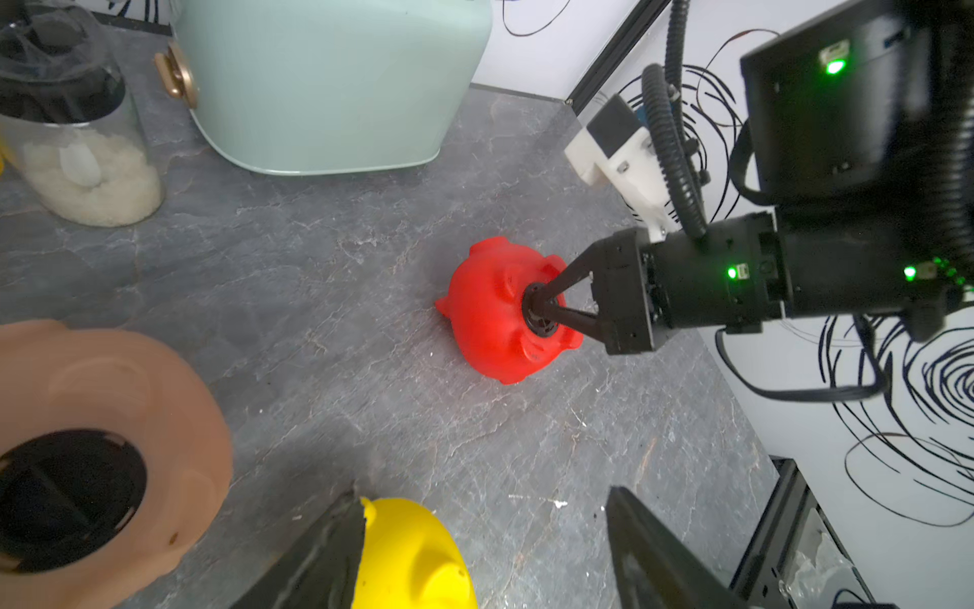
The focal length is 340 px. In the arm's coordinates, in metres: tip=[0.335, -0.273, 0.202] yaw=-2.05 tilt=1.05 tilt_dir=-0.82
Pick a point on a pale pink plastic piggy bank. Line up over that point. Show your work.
Pale pink plastic piggy bank: pixel (105, 390)
Going straight down, the gripper lands at: (346, 503)
Gap right in the image ≈ -0.114 m
Gap up in the image ≈ 0.035 m
Image right, in the arm's axes = (cos(yaw), sin(yaw)) = (cos(-2.05), sin(-2.05)) = (-0.461, -0.887)
Image up, in the arm's axes = (-sin(yaw), cos(yaw)) = (0.887, -0.461)
Move = gap right × image right + gap up × image up = -0.114 × (-0.461, -0.887) + 0.035 × (0.887, -0.461) = (0.084, 0.085) m
Goal = tip + move = (0.335, -0.273) + (0.084, 0.085) = (0.419, -0.188) m
Distance to move = √(0.084² + 0.085²) = 0.120 m
Lined up before moving (within 0.02 m)? 0.120 ≥ 0.02, so no
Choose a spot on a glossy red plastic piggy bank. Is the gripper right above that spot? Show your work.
Glossy red plastic piggy bank: pixel (489, 311)
Going straight down, the gripper lands at: (346, 503)
Gap right in the image ≈ 0.071 m
Gap up in the image ≈ 0.125 m
Image right, in the arm's axes = (cos(yaw), sin(yaw)) = (cos(-2.05), sin(-2.05)) = (-0.461, -0.887)
Image up, in the arm's axes = (-sin(yaw), cos(yaw)) = (0.887, -0.461)
Move = gap right × image right + gap up × image up = 0.071 × (-0.461, -0.887) + 0.125 × (0.887, -0.461) = (0.078, -0.121) m
Goal = tip + move = (0.335, -0.273) + (0.078, -0.121) = (0.413, -0.394) m
Distance to move = √(0.078² + (-0.121)²) = 0.144 m
Lined up (within 0.02 m)? 0.144 ≥ 0.02, so no
